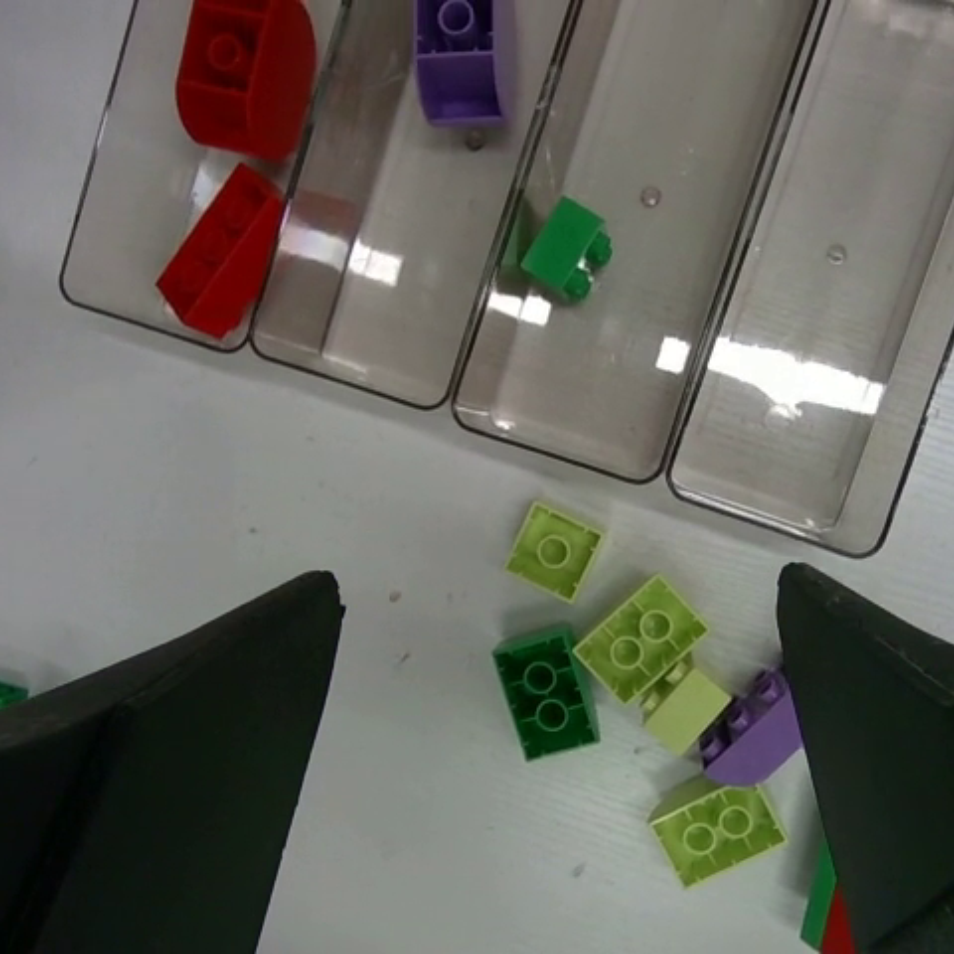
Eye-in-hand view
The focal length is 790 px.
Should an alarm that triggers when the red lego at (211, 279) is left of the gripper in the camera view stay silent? No.
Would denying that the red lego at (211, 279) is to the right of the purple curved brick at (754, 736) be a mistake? No.
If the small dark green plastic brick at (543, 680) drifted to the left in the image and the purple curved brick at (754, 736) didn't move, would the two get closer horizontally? No.
